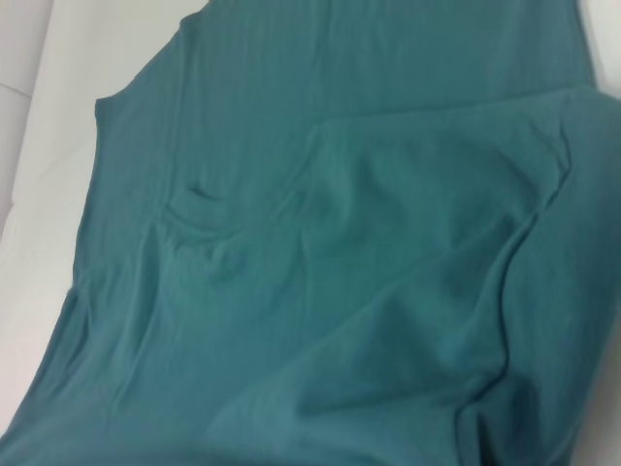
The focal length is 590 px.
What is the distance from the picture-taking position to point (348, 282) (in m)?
0.312

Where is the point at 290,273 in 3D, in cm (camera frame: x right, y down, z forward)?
(-1.5, 2.3, 34.6)

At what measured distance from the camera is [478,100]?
0.914ft

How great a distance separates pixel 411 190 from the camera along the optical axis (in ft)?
0.952

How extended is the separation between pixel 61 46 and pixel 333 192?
0.812 metres

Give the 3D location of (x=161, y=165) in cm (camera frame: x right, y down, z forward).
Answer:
(-13.9, -6.2, 52.9)

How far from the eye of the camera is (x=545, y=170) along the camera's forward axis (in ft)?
0.808

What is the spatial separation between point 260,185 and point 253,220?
25 millimetres

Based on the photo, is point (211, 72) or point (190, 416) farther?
point (211, 72)

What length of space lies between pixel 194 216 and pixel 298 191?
0.407 ft

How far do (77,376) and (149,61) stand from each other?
32.4cm

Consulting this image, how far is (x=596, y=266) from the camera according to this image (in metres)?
0.221

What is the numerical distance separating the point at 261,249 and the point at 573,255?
196mm

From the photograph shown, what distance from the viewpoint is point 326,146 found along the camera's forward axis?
349 millimetres

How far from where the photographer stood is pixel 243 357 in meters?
0.361

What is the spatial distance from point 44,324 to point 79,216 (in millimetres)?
127

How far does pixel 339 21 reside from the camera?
1.234 ft

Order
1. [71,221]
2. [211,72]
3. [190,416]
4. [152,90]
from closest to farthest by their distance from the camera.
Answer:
[190,416] < [211,72] < [152,90] < [71,221]

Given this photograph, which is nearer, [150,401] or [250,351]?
[250,351]

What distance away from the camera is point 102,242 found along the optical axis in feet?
1.901

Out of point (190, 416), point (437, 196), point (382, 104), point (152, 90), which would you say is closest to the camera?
point (437, 196)

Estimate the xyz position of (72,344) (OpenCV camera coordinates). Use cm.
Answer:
(-23.0, 10.3, 56.0)

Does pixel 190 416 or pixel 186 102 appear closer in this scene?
pixel 190 416
